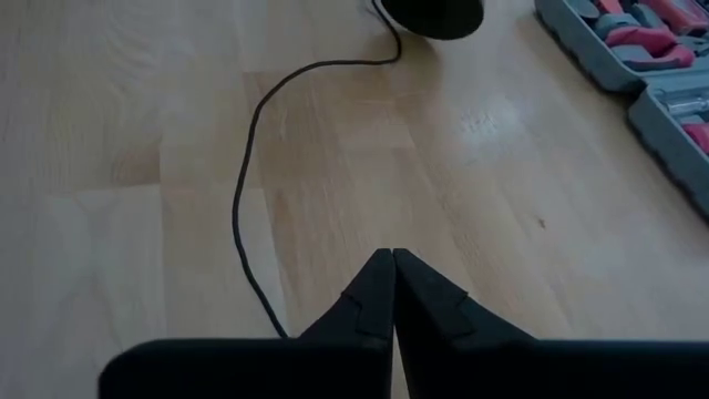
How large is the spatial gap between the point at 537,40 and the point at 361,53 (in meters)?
0.166

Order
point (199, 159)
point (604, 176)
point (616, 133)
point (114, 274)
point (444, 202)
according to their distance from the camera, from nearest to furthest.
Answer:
point (114, 274)
point (199, 159)
point (444, 202)
point (604, 176)
point (616, 133)

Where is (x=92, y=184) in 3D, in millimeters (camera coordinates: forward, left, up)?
(149, 111, 7)

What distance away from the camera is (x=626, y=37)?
29.8 centimetres

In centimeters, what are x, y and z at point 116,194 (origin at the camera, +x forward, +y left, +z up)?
(14.9, 10.1, 0.3)

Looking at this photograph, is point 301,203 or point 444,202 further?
point 444,202

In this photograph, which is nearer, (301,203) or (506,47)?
(301,203)

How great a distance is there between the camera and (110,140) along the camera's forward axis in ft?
0.525

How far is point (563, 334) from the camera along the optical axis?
171 millimetres

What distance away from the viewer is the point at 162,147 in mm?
164

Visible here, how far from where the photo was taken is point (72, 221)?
0.140m

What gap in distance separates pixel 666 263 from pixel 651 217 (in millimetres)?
31

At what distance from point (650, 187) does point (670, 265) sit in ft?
0.189

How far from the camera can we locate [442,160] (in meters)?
0.205

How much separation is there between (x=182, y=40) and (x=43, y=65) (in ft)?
0.212

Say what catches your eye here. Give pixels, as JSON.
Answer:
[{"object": "thin black wire", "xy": [236, 216]}]

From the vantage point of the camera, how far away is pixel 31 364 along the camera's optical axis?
0.380 feet

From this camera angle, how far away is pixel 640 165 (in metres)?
0.251
